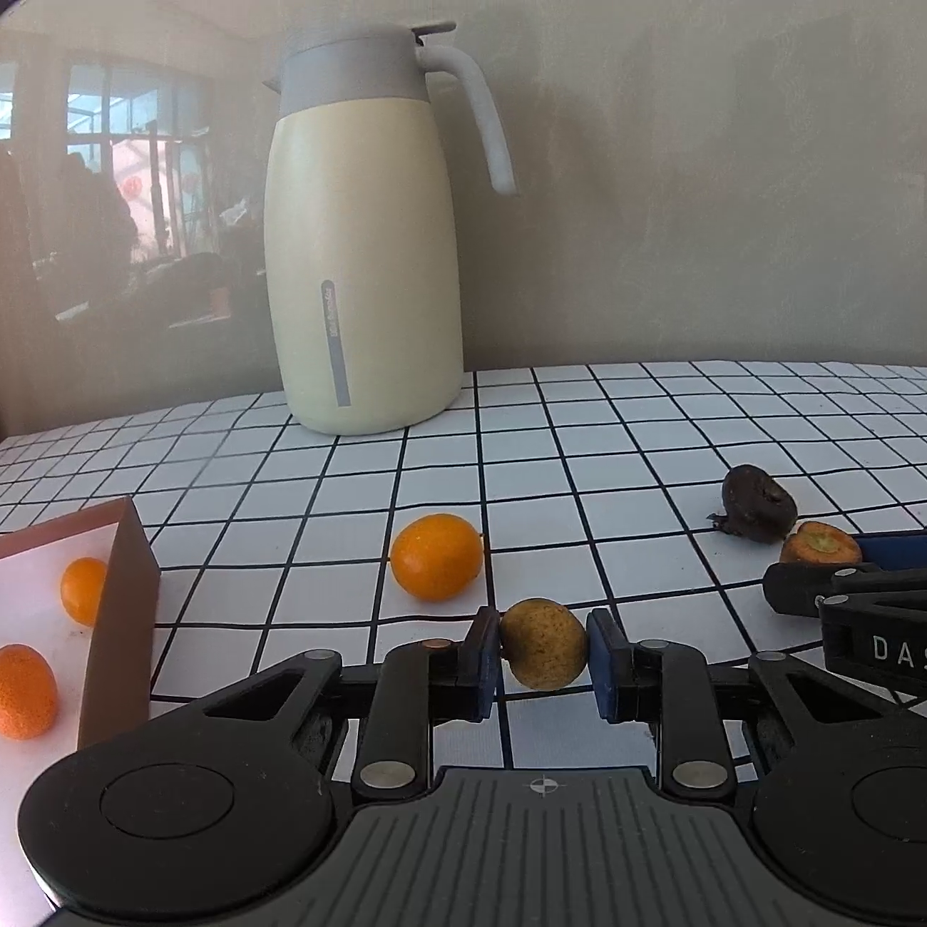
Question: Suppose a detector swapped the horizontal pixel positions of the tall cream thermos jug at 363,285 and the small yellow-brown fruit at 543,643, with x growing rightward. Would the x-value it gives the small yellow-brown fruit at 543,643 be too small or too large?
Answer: too small

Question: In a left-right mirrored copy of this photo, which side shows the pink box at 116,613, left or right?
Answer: right

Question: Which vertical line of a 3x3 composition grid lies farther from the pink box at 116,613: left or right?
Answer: right

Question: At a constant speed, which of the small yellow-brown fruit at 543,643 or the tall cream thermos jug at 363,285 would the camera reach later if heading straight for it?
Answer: the tall cream thermos jug

